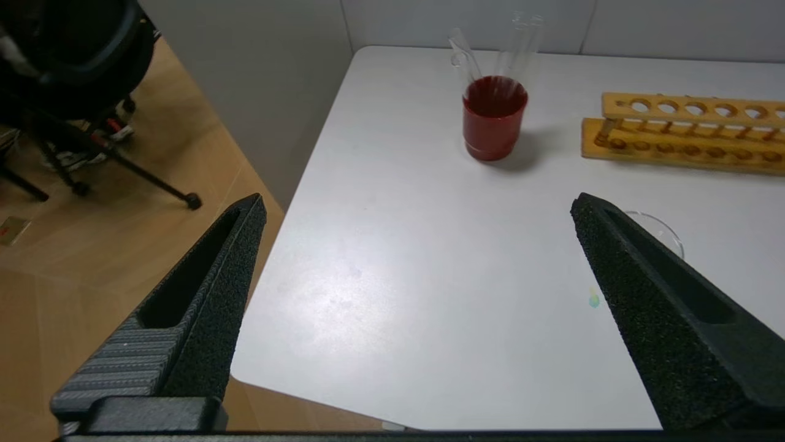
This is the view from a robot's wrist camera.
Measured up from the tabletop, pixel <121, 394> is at 40 cm.
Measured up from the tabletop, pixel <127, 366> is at 39 cm.
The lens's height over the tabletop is 46 cm.
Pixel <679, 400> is 37 cm above the tabletop.
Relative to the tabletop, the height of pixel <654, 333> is 37 cm.
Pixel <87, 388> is 40 cm above the tabletop.
